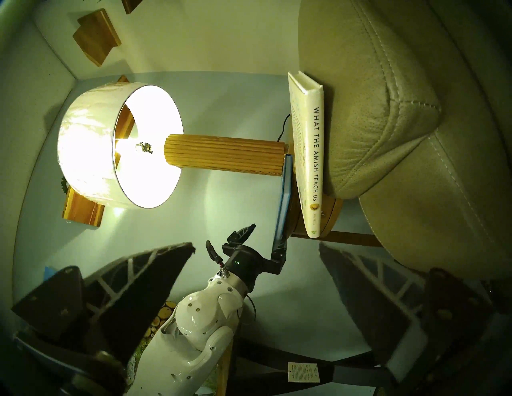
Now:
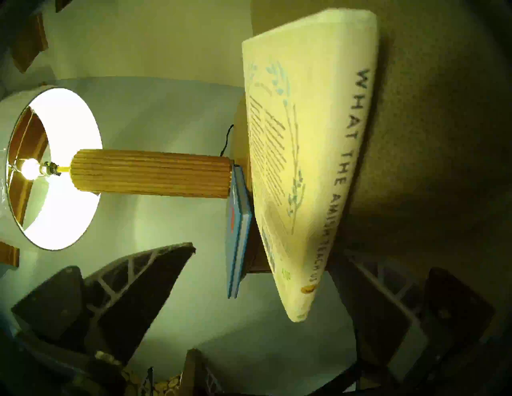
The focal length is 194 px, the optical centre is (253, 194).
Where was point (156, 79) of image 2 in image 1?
[223, 72]
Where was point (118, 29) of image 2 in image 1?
[188, 27]
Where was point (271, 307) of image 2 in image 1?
[312, 277]
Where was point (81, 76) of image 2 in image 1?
[155, 70]
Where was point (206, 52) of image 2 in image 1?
[268, 45]
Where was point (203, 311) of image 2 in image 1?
hidden
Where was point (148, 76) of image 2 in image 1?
[216, 69]
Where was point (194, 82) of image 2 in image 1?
[256, 72]
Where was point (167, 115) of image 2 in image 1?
[233, 104]
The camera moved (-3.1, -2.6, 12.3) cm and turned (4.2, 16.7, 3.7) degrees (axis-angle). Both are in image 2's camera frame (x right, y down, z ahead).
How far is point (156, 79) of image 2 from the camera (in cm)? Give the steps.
Same point in image 1: (223, 72)
Lens distortion: too large to triangulate
Depth ≈ 109.3 cm
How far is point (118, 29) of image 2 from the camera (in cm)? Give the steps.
Same point in image 1: (188, 27)
Lens distortion: too large to triangulate
Depth ≈ 76.7 cm
